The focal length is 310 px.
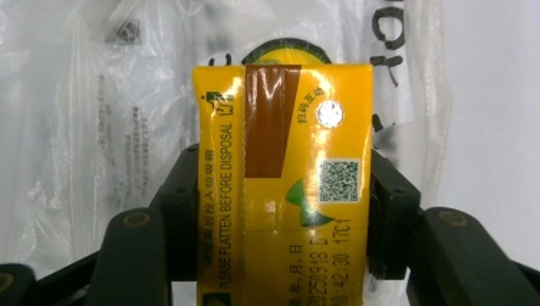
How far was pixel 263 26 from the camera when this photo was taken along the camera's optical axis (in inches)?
7.63

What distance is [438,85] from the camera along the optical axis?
14.4 centimetres

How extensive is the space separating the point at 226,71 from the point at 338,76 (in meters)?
0.02

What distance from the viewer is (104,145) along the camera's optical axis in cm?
19.1

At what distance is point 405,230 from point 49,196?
0.651 ft

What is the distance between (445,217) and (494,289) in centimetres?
2.0

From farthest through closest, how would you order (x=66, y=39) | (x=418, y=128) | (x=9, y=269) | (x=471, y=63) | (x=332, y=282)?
(x=471, y=63)
(x=66, y=39)
(x=418, y=128)
(x=332, y=282)
(x=9, y=269)

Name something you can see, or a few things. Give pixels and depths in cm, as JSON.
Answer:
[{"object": "yellow drink carton", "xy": [286, 191], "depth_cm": 6.9}]

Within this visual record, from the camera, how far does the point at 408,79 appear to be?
0.644ft

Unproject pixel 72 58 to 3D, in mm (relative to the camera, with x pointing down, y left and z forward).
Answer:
(-57, 118, 182)

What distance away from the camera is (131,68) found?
0.19 meters

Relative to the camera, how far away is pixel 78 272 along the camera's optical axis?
6.1cm

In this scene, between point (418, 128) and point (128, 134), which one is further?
point (128, 134)

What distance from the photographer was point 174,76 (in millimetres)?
195

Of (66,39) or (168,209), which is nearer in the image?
(168,209)

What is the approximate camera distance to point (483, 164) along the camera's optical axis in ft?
0.72

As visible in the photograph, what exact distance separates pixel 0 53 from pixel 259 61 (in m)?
0.14

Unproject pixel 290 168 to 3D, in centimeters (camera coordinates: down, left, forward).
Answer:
(0.3, -0.4, 6.8)
